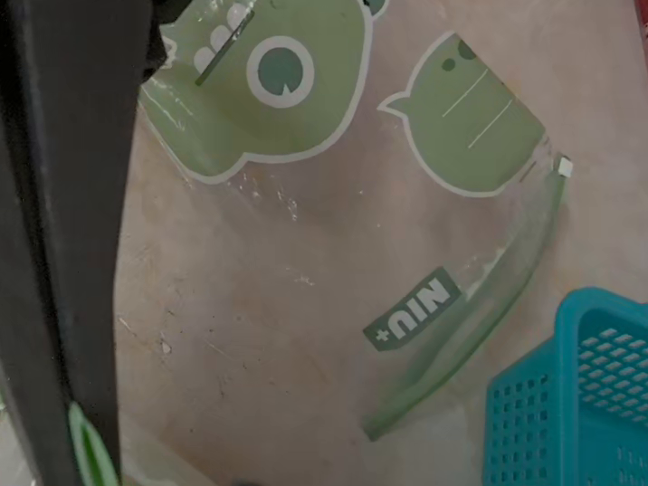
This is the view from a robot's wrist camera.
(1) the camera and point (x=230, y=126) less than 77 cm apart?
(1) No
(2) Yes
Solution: (2)
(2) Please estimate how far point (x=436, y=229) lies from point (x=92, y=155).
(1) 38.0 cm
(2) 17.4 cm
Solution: (1)
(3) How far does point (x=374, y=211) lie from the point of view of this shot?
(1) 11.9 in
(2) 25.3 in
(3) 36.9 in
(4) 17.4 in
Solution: (4)
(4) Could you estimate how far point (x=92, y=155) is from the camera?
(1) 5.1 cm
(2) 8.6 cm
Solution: (2)
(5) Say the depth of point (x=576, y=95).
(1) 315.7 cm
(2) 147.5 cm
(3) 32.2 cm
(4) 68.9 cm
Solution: (4)
